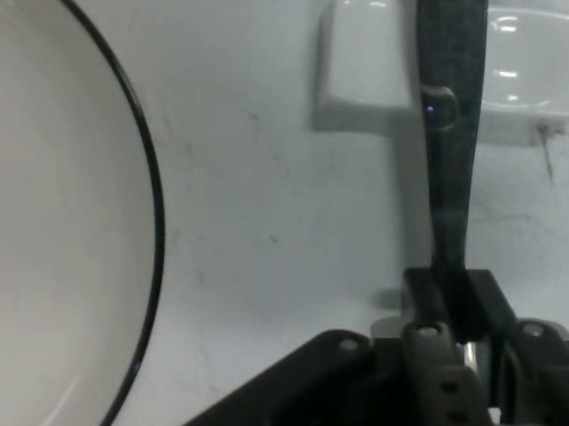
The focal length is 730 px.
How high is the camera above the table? roughly 21.5 cm
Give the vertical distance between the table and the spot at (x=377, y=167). roughly 0.0 cm
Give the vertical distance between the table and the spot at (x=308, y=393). roughly 9.7 cm
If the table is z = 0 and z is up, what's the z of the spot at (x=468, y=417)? roughly 11.3 cm
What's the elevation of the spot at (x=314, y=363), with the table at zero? roughly 8.8 cm
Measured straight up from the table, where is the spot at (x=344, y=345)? roughly 8.1 cm
